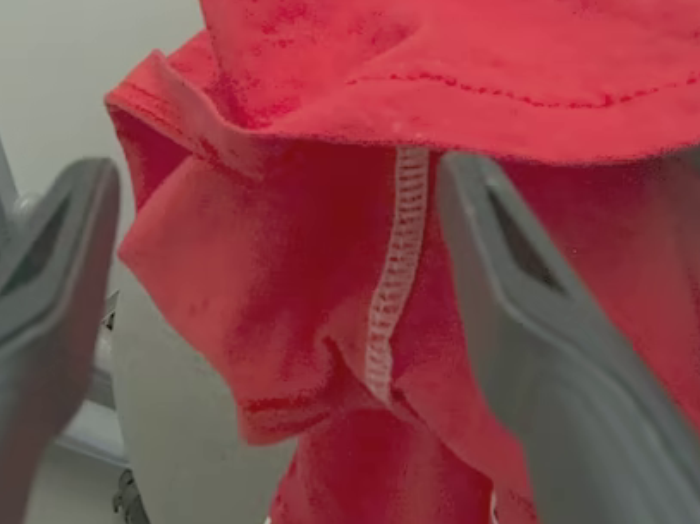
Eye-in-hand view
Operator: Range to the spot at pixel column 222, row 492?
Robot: 19.7 inches.
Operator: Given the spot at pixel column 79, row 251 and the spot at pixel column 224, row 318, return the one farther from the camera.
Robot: The spot at pixel column 224, row 318.
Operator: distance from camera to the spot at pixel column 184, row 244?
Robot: 6.1 inches.
